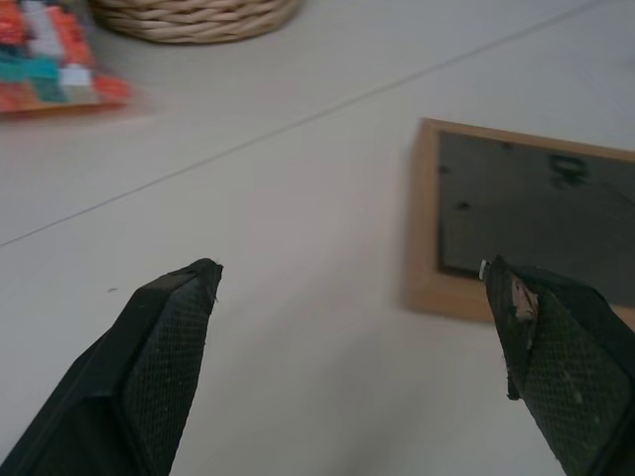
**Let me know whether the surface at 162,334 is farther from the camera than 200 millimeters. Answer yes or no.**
No.

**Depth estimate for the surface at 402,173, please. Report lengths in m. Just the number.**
0.217

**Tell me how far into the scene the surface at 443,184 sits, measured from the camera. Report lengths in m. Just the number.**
0.193

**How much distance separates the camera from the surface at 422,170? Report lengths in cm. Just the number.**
20.1

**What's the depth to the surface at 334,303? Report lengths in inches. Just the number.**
6.8

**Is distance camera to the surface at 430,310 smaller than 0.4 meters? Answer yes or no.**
Yes.

